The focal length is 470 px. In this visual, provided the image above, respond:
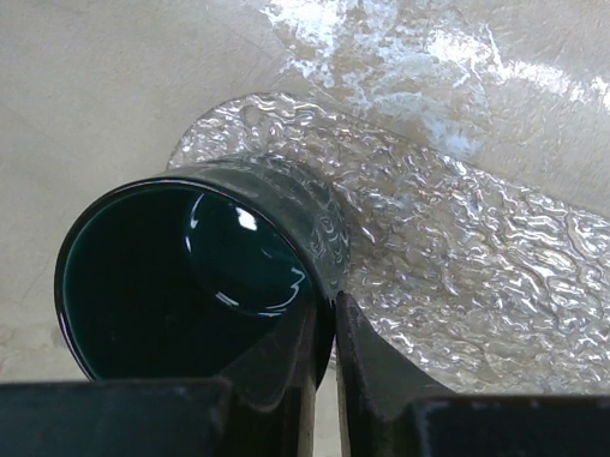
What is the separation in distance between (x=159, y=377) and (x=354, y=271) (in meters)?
0.097

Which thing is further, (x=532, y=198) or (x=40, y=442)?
(x=532, y=198)

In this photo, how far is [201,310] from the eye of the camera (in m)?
0.197

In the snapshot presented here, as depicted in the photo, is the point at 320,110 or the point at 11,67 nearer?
the point at 320,110

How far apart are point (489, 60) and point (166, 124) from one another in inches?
5.75

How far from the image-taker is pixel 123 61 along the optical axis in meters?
0.226

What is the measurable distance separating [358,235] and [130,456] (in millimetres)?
184

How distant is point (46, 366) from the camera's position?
287mm

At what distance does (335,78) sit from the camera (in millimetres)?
203

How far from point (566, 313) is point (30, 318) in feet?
0.942

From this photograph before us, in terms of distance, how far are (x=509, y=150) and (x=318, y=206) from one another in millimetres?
83

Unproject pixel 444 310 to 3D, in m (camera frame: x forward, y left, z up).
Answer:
(0.214, -0.065, -0.038)

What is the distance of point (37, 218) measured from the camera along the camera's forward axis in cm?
26.1

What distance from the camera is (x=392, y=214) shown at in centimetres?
21.0

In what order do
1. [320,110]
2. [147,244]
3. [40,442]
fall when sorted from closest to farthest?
1. [40,442]
2. [147,244]
3. [320,110]

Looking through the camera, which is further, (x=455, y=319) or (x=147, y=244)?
(x=455, y=319)

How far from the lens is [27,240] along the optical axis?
10.50 inches

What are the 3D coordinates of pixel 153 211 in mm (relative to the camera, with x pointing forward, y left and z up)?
(177, 56, 6)

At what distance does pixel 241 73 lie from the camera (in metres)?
0.213

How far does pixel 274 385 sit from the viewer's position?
8.1 cm

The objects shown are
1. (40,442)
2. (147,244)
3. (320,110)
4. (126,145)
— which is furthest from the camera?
(126,145)

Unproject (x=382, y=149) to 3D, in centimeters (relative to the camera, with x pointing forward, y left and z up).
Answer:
(20.5, -3.4, 3.4)
